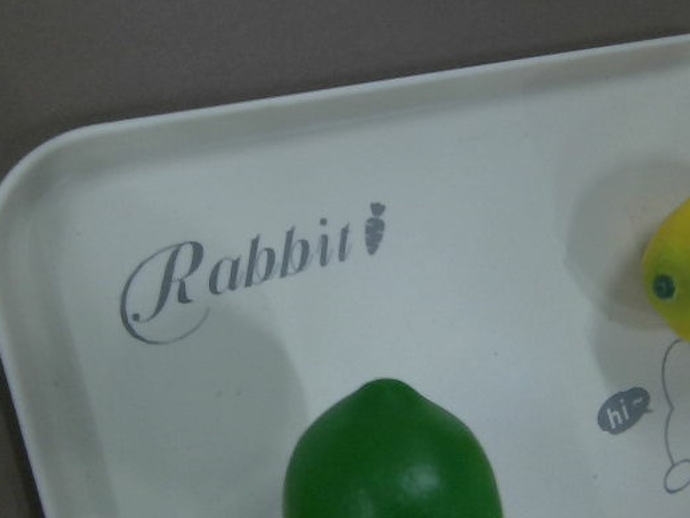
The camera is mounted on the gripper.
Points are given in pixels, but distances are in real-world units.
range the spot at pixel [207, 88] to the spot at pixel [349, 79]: 0.05 metres
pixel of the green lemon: [390, 473]
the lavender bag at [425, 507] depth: Not found
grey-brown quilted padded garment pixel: Not in this picture
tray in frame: 1
